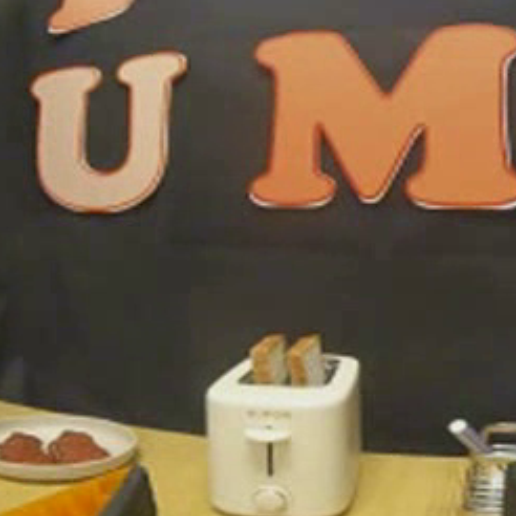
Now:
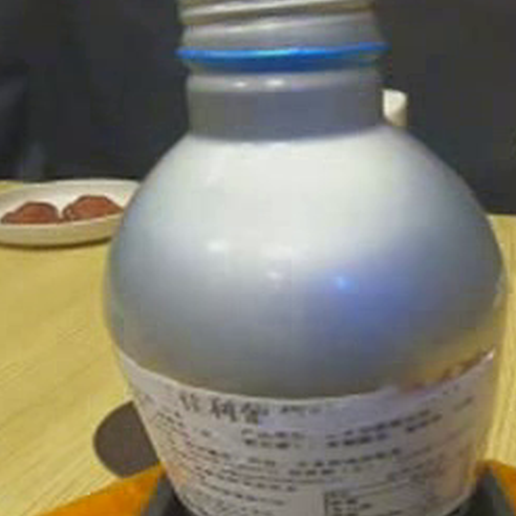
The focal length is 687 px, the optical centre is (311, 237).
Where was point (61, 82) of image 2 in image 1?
[42, 304]
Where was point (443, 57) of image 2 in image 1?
[394, 323]
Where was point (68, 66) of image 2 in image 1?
[49, 289]
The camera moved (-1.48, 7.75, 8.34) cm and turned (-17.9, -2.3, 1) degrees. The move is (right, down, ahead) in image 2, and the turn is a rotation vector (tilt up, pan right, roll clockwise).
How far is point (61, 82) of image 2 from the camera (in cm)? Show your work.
Same point in image 1: (42, 304)
Lens distortion: too large to triangulate
Depth ≈ 104.6 cm
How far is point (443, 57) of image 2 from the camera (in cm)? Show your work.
Same point in image 1: (394, 323)
Lens distortion: too large to triangulate
Depth ≈ 83.6 cm
